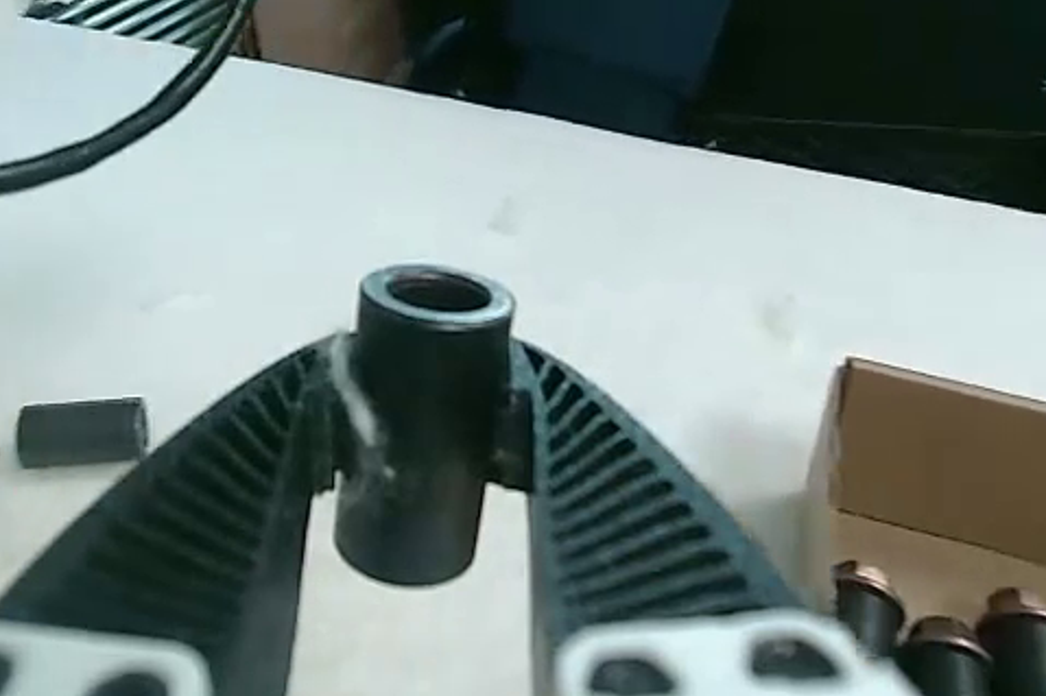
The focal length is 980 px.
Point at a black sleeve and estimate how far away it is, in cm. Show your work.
Pixel: (431, 509)
Endpoints: (416, 586), (422, 265)
Size in the image = √((422 − 416)² + (586 − 265)²) = 321 px
True size ≈ 4.2 cm
Depth = focal length × true size ÷ size in the image = 980 × 4.2 ÷ 321 = 12.8 cm
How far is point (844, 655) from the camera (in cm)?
7.7
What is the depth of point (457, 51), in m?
0.792
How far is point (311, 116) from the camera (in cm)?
50.2
